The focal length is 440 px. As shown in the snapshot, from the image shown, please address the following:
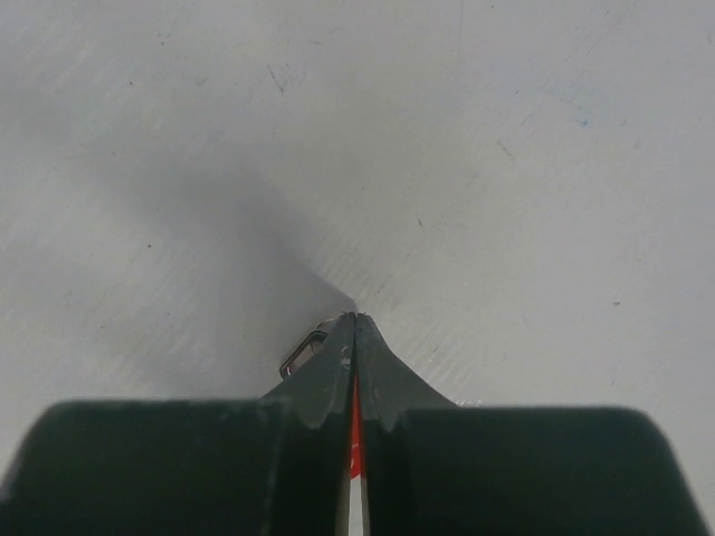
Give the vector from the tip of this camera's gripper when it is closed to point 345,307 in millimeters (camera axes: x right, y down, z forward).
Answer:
(-3, -5, 7)

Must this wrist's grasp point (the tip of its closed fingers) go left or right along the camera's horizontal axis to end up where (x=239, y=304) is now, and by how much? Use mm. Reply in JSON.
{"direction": "left", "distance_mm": 39}

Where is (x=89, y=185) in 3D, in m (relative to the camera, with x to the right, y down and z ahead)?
(-0.081, -0.027, 0.131)

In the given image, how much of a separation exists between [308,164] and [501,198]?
2.93 inches

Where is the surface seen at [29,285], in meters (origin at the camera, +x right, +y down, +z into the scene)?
(-0.100, 0.004, 0.131)

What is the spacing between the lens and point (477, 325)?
0.171m

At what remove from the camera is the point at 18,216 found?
0.127 metres

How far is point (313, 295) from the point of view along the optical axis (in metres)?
0.153

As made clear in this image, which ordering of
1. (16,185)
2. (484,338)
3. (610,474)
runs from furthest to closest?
1. (484,338)
2. (16,185)
3. (610,474)

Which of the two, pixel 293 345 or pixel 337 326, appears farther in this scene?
pixel 293 345

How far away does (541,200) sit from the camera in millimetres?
171

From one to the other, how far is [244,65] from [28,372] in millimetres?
117

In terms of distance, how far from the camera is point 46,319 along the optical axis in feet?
0.436

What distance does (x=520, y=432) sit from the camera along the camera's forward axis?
0.032m

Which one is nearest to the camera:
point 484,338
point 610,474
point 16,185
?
point 610,474

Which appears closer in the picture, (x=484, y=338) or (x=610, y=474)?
(x=610, y=474)

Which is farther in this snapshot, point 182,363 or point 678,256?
point 678,256

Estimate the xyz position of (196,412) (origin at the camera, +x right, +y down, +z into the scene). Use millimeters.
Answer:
(-12, 11, 33)

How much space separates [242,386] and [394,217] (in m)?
0.080

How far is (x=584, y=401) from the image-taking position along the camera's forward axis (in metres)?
0.190

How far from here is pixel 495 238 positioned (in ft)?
0.551

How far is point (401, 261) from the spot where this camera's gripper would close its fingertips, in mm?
30

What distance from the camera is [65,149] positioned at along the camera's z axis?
0.128 metres

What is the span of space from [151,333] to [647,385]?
0.210 meters

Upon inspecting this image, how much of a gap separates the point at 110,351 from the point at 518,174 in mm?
157

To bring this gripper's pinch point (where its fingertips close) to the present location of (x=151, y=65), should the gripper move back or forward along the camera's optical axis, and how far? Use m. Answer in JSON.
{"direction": "back", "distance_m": 0.019}

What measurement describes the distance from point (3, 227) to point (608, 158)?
0.215 meters
